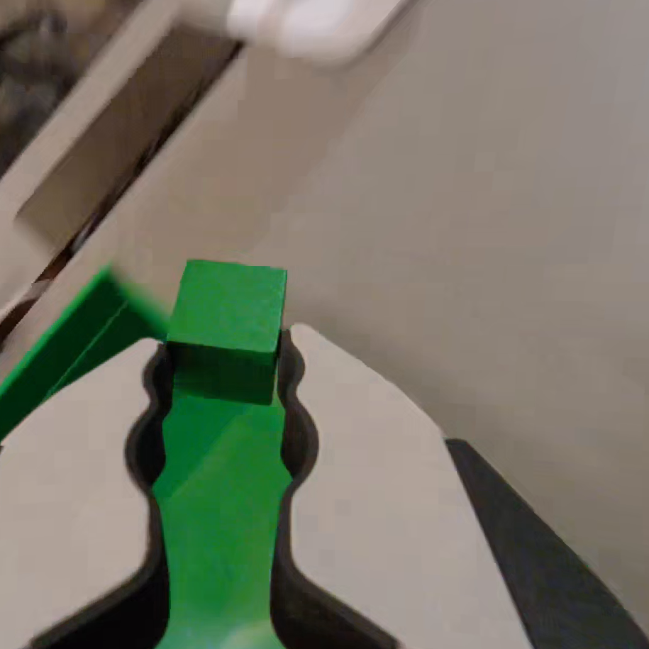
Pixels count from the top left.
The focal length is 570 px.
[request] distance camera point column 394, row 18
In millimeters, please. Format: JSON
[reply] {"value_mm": 463}
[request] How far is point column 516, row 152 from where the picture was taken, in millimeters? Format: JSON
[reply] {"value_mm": 377}
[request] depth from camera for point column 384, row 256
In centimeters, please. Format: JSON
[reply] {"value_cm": 37}
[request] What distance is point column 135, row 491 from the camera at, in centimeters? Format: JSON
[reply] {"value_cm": 8}
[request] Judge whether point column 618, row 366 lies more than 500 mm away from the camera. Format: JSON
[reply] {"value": false}
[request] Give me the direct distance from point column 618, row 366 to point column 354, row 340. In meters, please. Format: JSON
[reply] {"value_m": 0.13}
